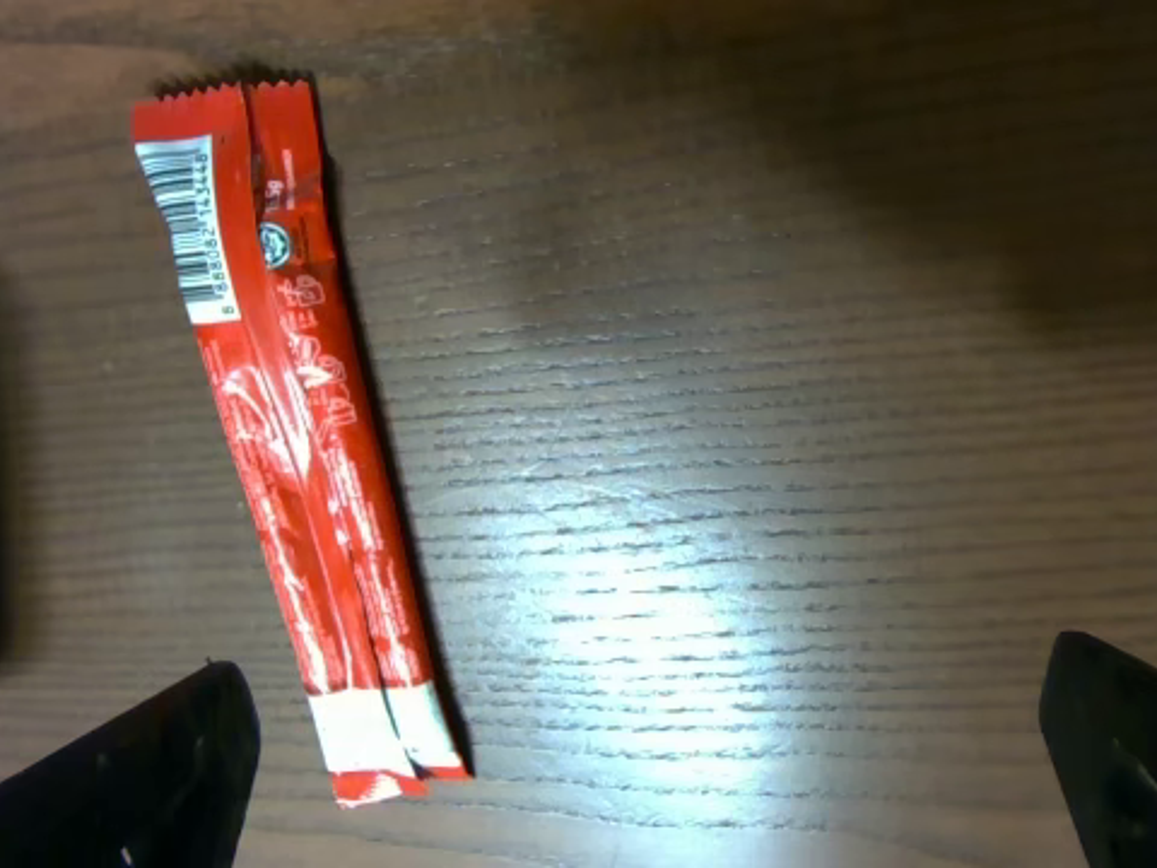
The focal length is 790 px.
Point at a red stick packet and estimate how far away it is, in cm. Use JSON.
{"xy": [227, 141], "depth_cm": 13.6}
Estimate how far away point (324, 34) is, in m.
0.137
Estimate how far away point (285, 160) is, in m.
0.138
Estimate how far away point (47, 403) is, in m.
0.167
